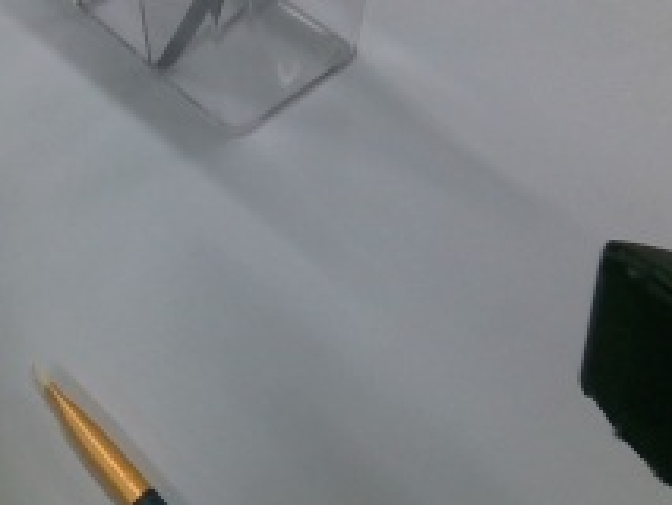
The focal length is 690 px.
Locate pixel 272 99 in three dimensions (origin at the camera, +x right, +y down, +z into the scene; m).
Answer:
(-0.021, -0.049, 0.217)

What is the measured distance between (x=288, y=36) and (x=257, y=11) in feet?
0.06

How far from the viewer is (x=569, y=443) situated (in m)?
0.18

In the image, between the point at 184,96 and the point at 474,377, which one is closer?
the point at 474,377

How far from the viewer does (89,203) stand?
0.20m

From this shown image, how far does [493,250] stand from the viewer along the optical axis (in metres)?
0.20

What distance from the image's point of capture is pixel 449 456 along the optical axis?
0.567 feet

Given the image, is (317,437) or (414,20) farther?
(414,20)

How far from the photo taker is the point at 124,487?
154mm

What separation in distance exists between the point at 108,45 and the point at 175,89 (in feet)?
0.11

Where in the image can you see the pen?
[137, 490]

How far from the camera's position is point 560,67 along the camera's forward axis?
0.807 feet

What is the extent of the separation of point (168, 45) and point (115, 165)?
0.136ft

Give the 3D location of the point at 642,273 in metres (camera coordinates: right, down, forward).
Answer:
(0.037, 0.002, 0.092)

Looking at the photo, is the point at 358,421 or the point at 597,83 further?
the point at 597,83

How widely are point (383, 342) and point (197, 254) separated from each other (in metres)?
0.06

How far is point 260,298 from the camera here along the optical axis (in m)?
0.19

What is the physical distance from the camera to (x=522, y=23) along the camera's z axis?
25.6 centimetres
